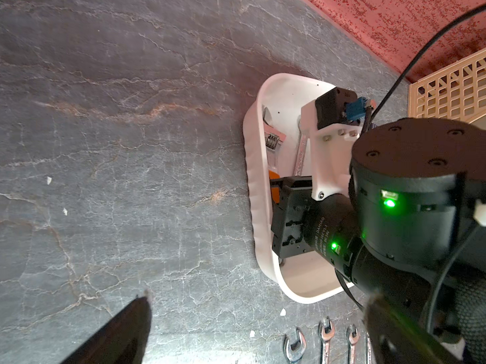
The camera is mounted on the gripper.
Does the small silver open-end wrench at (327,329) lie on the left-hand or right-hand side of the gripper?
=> right
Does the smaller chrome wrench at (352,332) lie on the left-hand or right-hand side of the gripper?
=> right
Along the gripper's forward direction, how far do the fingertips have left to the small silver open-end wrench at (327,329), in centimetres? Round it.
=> 14 centimetres
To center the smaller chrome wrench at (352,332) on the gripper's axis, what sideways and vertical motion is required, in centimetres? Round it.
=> 15 centimetres right; 27 centimetres down
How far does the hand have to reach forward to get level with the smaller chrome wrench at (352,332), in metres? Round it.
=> 0.15 metres
